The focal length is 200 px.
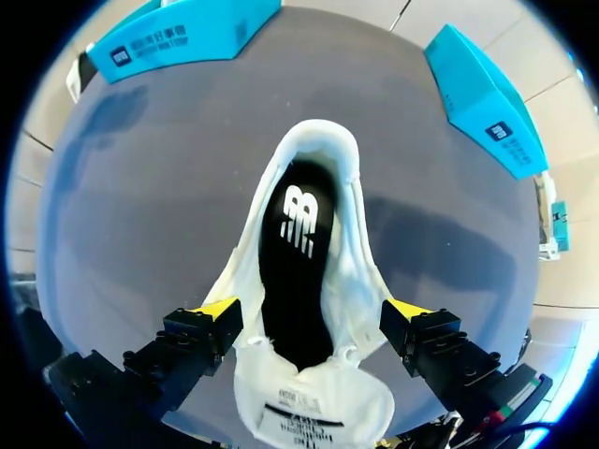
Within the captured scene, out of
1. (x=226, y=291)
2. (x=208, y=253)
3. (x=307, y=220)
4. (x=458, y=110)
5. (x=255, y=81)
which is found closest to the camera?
(x=226, y=291)

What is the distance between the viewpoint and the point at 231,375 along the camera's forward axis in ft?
0.58

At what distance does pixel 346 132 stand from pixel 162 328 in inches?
10.95

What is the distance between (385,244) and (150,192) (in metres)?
0.30

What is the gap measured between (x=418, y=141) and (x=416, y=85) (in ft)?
0.51

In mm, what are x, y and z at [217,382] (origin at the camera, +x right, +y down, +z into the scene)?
(-121, 193, 171)

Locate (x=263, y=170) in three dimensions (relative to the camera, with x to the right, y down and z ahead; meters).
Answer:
(-0.055, -0.066, 0.206)

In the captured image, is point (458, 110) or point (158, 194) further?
point (458, 110)

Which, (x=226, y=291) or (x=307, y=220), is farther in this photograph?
(x=307, y=220)

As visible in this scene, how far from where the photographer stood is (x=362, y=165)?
0.23 m

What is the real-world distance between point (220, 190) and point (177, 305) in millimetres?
143

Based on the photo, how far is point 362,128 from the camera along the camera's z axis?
0.23 meters

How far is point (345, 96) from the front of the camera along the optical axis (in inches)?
9.28

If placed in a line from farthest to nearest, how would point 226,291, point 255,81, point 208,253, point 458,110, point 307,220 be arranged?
point 458,110 > point 255,81 > point 208,253 > point 307,220 > point 226,291

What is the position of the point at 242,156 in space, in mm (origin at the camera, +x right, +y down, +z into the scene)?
(-80, -83, 204)

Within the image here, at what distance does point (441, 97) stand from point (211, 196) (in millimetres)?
470

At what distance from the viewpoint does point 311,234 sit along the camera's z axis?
0.544ft

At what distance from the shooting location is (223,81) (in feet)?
0.68

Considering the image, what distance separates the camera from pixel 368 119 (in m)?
0.24

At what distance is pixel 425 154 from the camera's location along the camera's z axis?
9.89 inches

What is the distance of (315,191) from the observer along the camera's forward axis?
0.538ft

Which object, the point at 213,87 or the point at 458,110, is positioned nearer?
the point at 213,87

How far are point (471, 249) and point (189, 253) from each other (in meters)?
0.41
